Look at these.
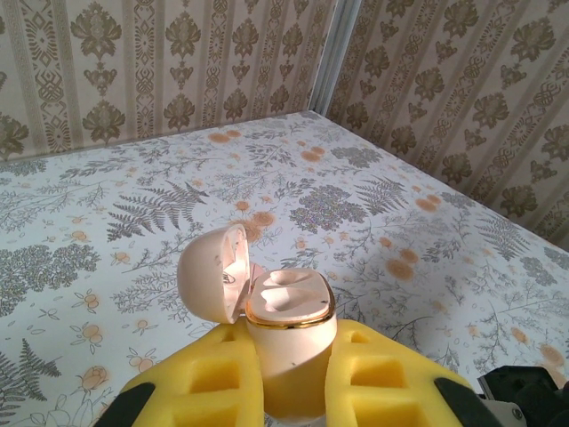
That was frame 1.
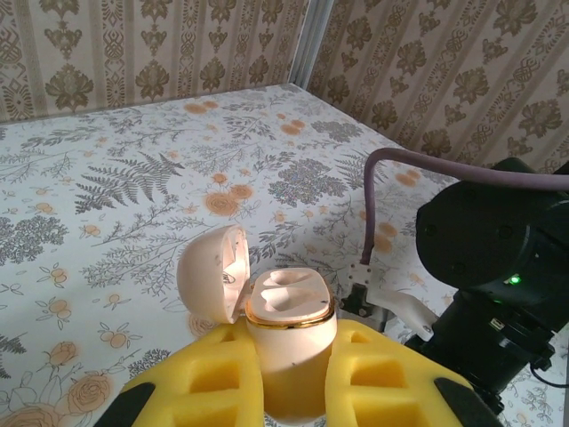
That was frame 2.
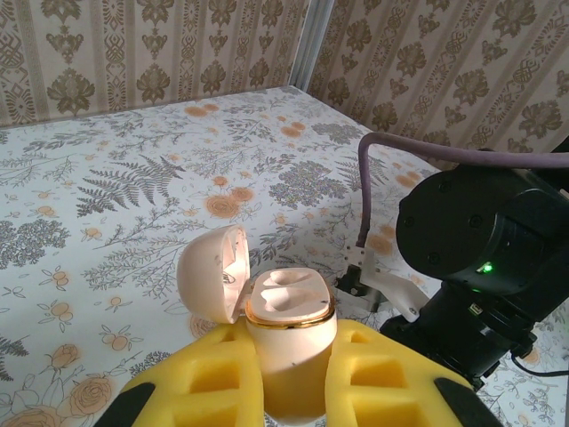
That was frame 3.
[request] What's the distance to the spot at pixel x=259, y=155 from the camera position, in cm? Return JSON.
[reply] {"result_cm": 57.9}
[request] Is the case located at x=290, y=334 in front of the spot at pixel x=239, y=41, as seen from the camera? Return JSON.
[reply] {"result": true}
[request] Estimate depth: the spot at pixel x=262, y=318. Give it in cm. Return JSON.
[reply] {"result_cm": 7.7}
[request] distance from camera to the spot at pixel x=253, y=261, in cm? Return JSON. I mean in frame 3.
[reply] {"result_cm": 39.5}
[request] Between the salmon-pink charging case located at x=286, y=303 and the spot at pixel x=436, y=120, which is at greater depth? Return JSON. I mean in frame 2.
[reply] {"result": "spot at pixel x=436, y=120"}
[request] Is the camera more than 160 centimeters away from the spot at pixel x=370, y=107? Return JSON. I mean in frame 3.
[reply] {"result": false}
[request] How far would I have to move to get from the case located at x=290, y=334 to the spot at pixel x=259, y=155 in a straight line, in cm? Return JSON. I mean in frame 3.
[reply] {"result_cm": 52.3}
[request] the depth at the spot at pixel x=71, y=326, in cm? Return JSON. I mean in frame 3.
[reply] {"result_cm": 28.6}
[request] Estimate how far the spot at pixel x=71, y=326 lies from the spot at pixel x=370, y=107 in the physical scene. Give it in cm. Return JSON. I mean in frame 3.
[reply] {"result_cm": 77.0}
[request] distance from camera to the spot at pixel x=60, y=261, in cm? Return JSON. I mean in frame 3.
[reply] {"result_cm": 33.0}
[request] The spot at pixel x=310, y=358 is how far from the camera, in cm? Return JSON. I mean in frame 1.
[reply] {"result_cm": 7.5}
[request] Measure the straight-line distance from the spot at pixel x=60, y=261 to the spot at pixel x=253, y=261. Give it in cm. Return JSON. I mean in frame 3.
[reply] {"result_cm": 19.1}
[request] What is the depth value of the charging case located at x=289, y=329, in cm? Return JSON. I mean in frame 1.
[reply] {"result_cm": 7.3}
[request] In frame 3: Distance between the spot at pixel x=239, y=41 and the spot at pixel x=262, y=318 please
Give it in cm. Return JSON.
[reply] {"result_cm": 76.2}
